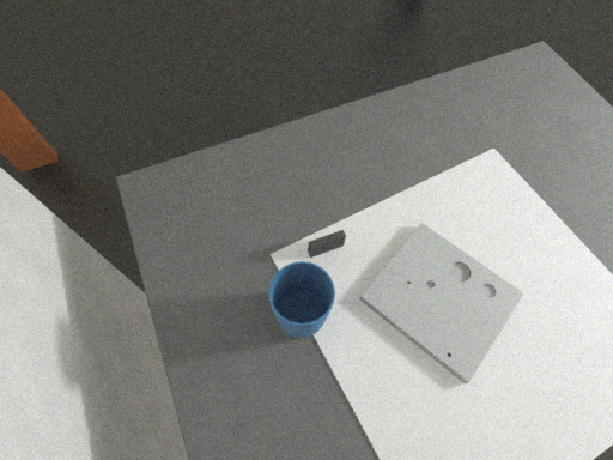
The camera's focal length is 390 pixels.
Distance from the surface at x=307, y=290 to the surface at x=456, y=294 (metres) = 0.210
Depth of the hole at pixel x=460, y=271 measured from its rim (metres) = 0.006
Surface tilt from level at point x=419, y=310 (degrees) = 0
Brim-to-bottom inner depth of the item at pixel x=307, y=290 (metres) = 0.091
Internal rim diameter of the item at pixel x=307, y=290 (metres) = 0.074
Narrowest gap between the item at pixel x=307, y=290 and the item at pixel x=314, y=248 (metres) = 0.047
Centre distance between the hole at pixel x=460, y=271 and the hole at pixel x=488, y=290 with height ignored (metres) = 0.045
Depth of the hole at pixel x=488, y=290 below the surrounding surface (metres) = 0.004
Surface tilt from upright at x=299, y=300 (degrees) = 90
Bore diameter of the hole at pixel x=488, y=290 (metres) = 0.021
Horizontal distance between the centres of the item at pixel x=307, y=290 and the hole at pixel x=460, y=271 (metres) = 0.236
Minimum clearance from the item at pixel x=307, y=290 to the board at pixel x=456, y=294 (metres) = 0.049
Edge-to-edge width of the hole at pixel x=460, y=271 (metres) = 0.030
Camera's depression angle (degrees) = 63
